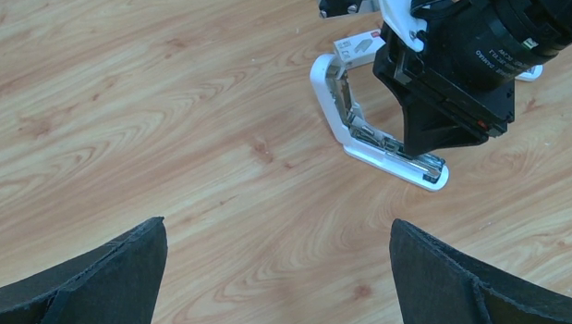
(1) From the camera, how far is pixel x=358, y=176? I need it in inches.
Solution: Around 15.7 in
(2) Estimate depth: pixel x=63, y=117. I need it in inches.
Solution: Around 17.8 in
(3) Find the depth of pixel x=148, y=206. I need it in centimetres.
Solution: Around 40.1 cm
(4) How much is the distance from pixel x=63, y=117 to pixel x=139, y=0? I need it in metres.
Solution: Around 0.181 m
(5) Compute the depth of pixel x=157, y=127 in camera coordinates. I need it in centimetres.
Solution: Around 43.9 cm
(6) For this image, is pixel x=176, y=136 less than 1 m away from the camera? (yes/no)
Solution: Yes
